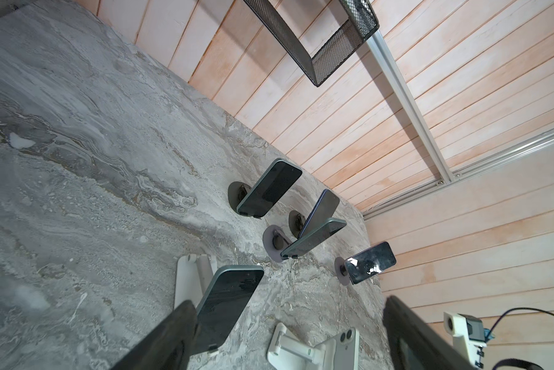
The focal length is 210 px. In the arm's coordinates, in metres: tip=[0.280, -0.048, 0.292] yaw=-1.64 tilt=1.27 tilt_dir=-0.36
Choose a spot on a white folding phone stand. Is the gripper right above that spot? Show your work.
White folding phone stand: at (290, 355)
Where the gripper would land: (126, 352)
Gap right in the picture ~ 0.279 m
Gap up in the picture ~ 0.007 m
Picture right, in the arm's axes = (cos(yaw), sin(yaw)) = (cos(-1.64), sin(-1.64)) = (-0.069, -0.998)
Picture up, in the arm's axes = (-sin(yaw), cos(yaw)) = (0.998, -0.069)
Move = gap right * picture right + gap up * picture up = 0.279 * (-0.069, -0.998) + 0.007 * (0.998, -0.069) = (-0.012, -0.279) m
New position = tip + move = (0.280, -0.048) + (-0.012, -0.279) = (0.268, -0.327) m
Distance to move = sqrt((-0.012)**2 + (-0.279)**2) = 0.279 m
Lined up (within 0.02 m)? 0.279 >= 0.02, so no
